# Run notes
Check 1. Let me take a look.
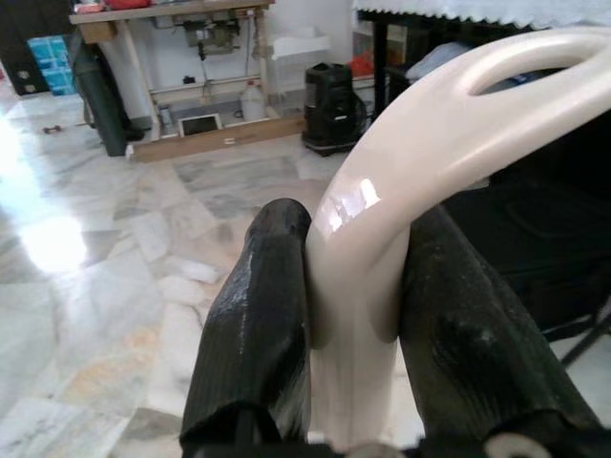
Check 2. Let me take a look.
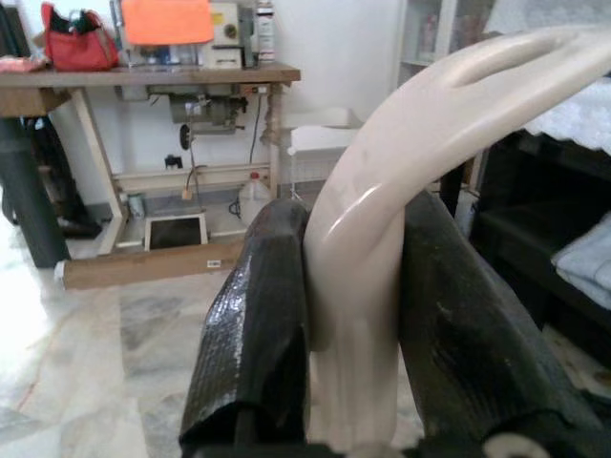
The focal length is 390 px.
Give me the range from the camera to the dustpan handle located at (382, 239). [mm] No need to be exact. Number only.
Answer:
64
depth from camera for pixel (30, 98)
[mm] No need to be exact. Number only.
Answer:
1163
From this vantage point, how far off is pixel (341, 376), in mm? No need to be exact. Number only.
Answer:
83
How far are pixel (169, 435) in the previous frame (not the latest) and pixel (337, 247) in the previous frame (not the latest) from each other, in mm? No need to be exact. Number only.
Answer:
937
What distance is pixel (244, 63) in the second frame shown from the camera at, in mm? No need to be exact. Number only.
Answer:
1384
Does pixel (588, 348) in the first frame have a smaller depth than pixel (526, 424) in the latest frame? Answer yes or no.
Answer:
No
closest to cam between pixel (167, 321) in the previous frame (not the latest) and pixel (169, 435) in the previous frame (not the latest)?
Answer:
pixel (169, 435) in the previous frame (not the latest)
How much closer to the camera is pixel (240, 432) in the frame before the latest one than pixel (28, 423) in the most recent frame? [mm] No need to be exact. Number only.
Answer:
830
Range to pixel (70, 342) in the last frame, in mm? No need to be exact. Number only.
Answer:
1137
